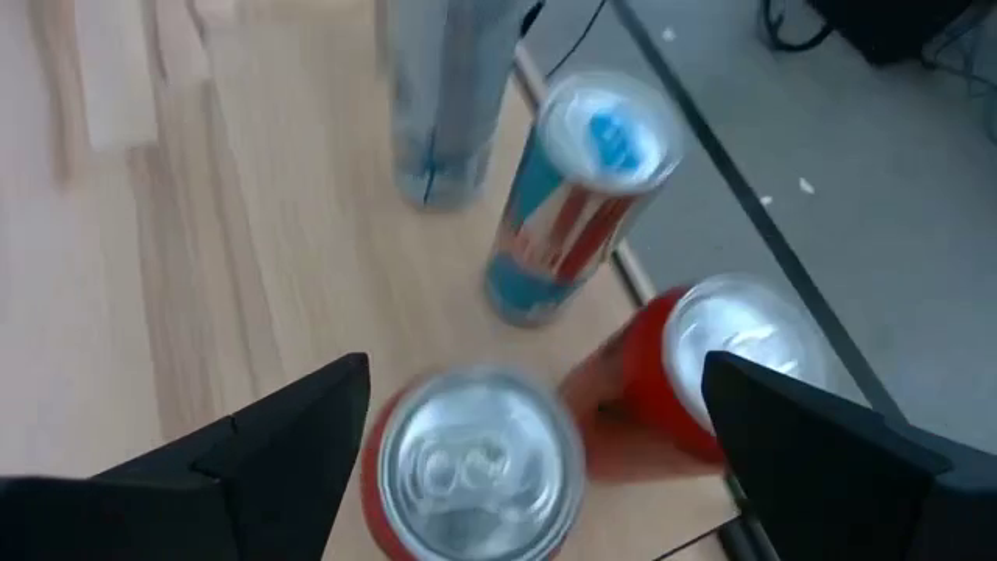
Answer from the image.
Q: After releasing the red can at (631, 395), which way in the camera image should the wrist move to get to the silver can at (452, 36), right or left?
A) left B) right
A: A
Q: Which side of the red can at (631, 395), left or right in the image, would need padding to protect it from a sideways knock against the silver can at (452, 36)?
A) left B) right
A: A
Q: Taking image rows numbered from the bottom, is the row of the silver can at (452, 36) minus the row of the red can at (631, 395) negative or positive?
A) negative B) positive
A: B
